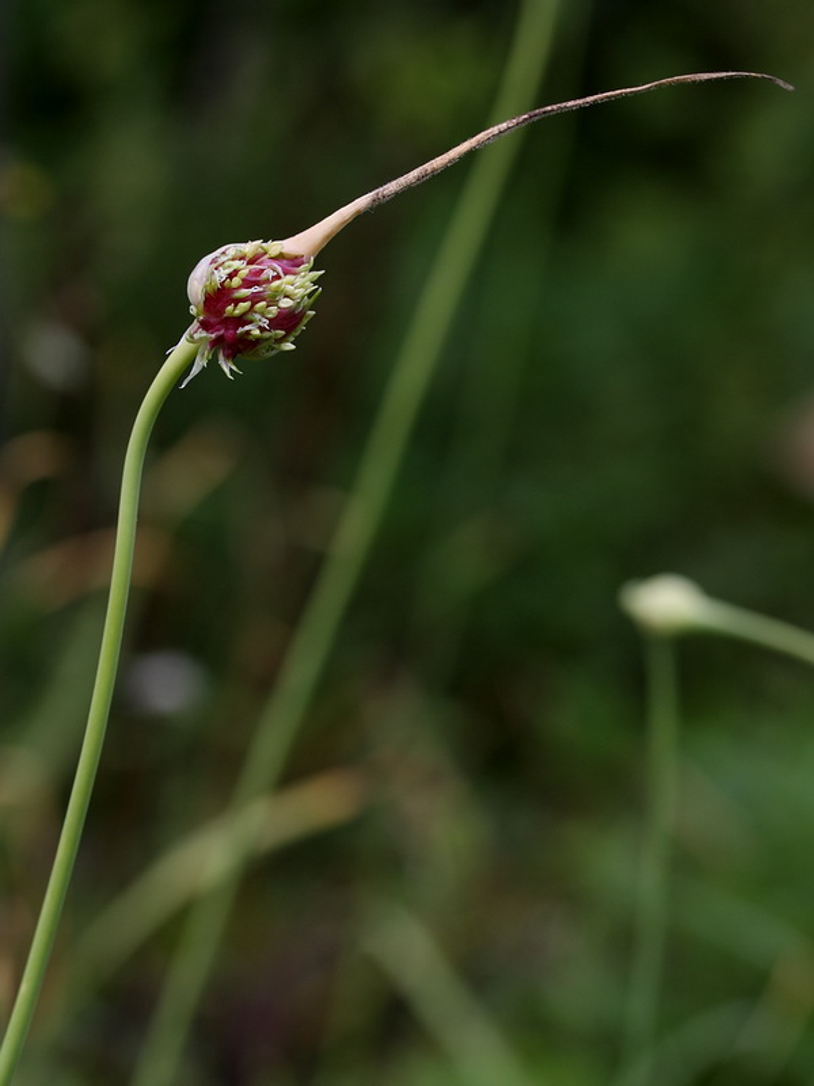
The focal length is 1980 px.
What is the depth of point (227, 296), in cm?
19.6
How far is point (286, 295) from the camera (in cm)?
19.7
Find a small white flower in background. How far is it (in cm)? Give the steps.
Pixel: (666, 604)
Opposite edges: (619, 597), (708, 611)
Apparent span = √((708 - 619)² + (611 - 597)²) = 90 px
True span ≈ 1.5 cm
Distance = focal length × true span / apparent span = 1980 × 1.5 / 90 = 33.0 cm
